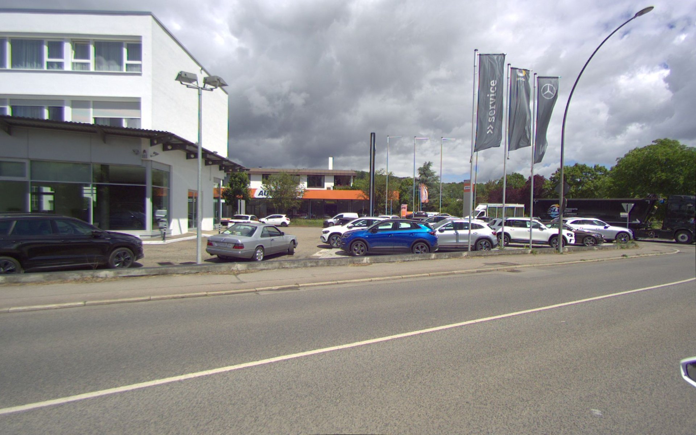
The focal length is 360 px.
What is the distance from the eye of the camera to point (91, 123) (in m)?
15.9

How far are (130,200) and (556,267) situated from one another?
19246 mm

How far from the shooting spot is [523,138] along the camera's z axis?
17530mm

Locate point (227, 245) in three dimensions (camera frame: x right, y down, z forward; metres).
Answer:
(-4.34, 0.88, 12.62)

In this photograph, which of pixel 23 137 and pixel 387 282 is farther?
pixel 23 137

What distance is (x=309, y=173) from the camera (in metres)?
54.1

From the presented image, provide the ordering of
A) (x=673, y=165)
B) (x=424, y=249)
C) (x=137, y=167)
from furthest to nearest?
1. (x=673, y=165)
2. (x=137, y=167)
3. (x=424, y=249)

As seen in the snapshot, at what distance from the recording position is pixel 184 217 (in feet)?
74.3

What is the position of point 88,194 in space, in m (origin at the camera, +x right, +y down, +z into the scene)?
(-12.76, -1.22, 17.41)

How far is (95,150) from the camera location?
56.7ft

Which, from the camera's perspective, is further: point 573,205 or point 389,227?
point 573,205

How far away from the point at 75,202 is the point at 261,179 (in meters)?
21.0

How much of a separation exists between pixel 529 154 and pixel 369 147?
8.84m

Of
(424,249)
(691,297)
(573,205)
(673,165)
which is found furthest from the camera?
(673,165)

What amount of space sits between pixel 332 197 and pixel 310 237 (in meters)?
28.6

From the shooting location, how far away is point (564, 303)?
6565mm

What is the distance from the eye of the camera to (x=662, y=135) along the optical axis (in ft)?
130

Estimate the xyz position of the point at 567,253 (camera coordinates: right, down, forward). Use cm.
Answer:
(966, 144, 1590)

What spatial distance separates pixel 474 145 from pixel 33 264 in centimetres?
1641

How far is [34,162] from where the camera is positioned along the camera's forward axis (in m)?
16.6

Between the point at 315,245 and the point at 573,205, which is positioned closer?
the point at 315,245

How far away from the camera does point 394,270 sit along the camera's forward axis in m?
10.1

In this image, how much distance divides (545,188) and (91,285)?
75.4 meters
